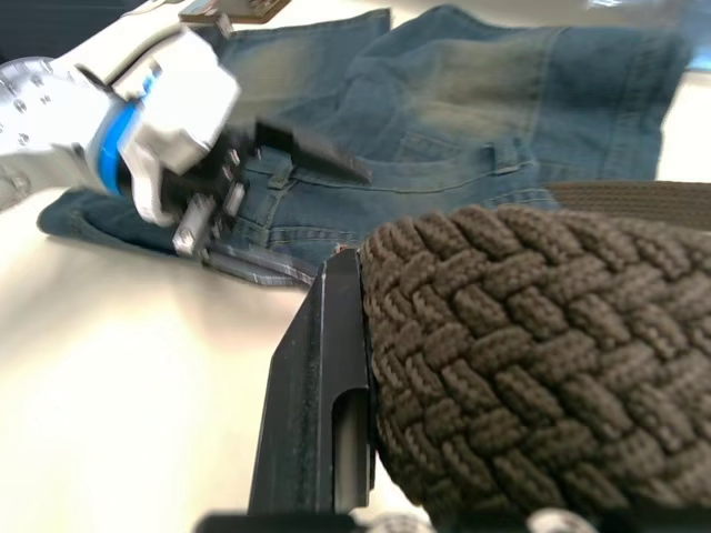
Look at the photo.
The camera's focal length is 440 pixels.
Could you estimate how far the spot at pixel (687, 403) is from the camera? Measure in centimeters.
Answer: 5.3
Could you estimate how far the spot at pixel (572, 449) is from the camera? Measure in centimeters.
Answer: 5.4
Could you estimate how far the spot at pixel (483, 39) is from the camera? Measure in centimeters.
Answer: 38.5
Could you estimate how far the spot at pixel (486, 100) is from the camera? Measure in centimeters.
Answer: 34.9
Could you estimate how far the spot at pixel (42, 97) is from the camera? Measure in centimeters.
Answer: 23.2
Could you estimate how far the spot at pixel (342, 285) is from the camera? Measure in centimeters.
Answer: 7.7
